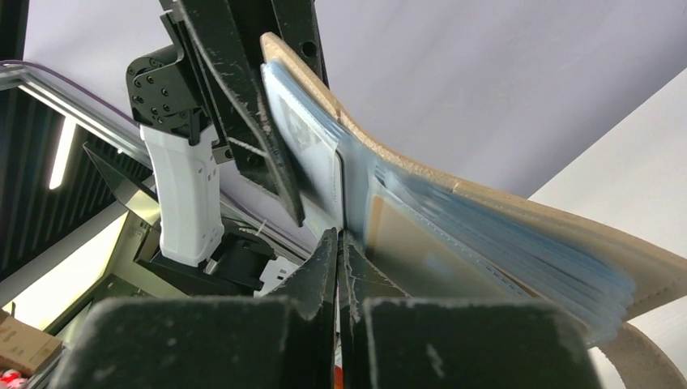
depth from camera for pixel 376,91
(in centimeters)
60.4
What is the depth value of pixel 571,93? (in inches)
21.9
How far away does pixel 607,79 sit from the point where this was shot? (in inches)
21.1
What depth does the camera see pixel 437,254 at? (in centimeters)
11.9
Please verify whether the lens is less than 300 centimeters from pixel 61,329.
No.
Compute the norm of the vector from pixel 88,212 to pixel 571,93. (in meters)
4.609
